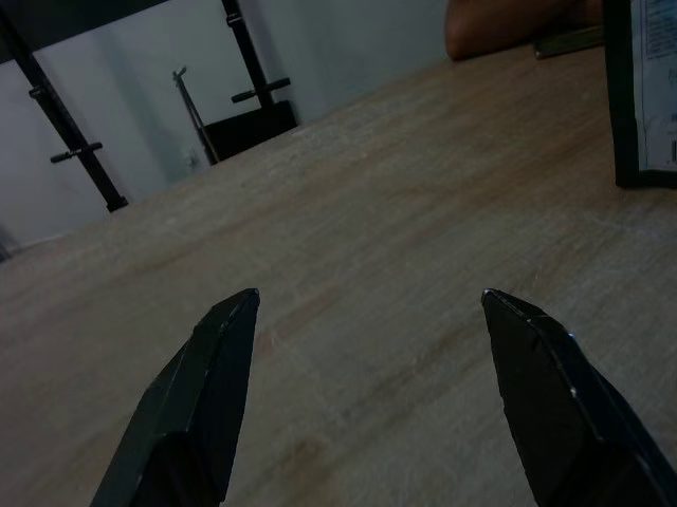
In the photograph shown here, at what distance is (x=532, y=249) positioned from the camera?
0.272 m

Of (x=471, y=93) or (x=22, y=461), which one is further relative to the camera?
(x=471, y=93)

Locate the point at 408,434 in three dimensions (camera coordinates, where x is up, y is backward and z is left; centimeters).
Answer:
(-7.9, -18.9, -2.8)

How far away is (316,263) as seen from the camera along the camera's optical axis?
1.084ft

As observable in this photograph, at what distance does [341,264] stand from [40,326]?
0.280m

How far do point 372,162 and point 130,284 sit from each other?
277 mm

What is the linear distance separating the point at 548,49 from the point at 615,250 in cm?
50.0

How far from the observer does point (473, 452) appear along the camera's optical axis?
0.569 ft

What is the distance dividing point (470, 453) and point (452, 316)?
0.084m

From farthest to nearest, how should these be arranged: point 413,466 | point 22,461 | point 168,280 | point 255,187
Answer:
point 255,187, point 168,280, point 22,461, point 413,466

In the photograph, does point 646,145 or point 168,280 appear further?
point 168,280

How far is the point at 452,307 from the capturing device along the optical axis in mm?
248

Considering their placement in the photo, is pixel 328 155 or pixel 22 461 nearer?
pixel 22 461

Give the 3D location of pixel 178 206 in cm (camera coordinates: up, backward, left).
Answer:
(6.4, -53.9, 21.2)

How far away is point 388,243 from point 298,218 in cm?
11.8

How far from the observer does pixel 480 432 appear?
180 mm

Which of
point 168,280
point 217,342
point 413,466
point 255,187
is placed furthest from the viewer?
point 255,187

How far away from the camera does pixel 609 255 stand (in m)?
0.249

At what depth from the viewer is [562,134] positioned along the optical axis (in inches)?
15.59

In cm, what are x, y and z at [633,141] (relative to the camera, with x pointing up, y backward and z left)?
(7.6, -27.8, -18.8)

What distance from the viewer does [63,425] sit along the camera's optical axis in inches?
10.18

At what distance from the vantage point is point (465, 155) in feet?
1.372

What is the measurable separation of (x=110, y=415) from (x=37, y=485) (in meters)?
0.045
